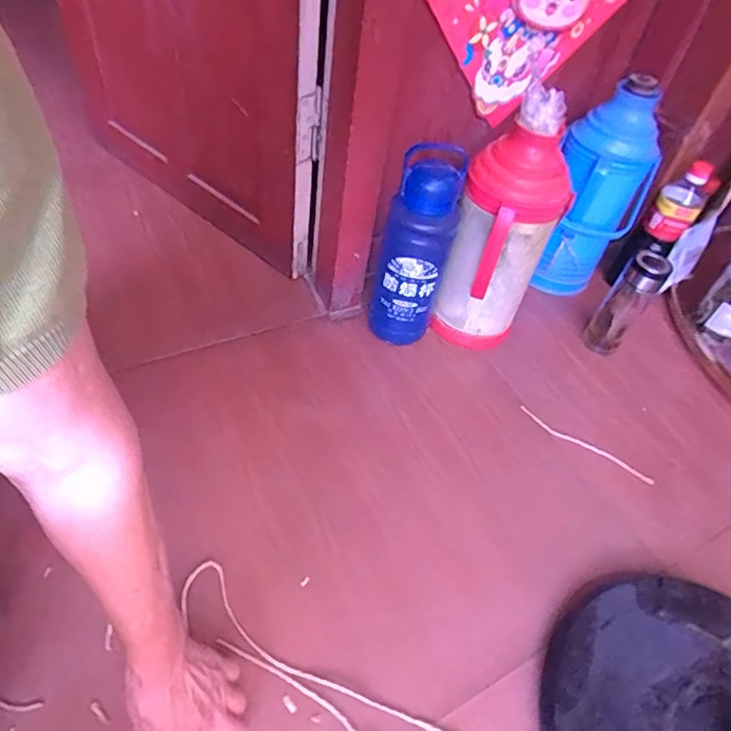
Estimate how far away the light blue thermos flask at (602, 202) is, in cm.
93.9
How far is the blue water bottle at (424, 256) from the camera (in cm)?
81.3
